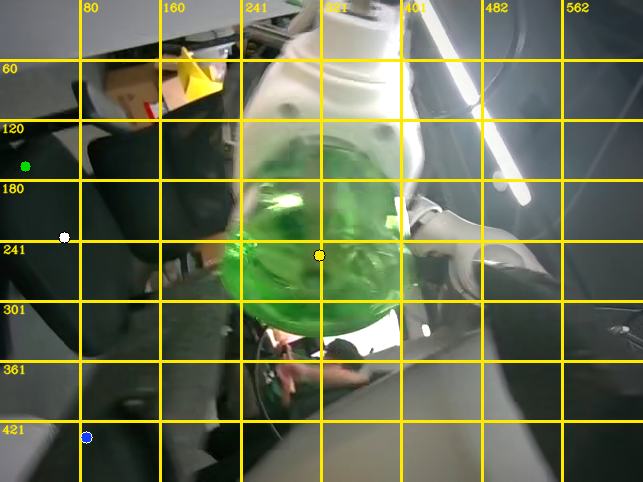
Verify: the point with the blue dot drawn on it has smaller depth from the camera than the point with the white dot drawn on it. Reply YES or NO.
YES

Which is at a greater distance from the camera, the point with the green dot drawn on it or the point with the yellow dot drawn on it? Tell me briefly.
The point with the green dot drawn on it is the farther one.

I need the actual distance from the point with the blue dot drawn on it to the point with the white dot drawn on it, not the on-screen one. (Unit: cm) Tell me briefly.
Just about 92.9 centimeters.

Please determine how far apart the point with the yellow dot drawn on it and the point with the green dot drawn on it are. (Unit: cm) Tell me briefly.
Around 95.6 centimeters.

